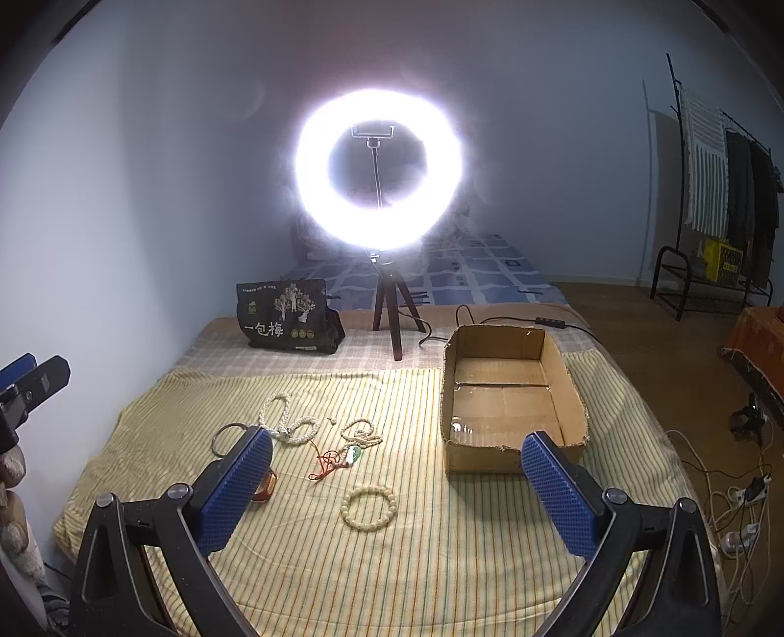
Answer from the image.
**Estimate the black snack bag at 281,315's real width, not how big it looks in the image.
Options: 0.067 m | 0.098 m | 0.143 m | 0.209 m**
0.143 m

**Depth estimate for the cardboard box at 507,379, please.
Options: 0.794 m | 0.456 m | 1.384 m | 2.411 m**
0.456 m

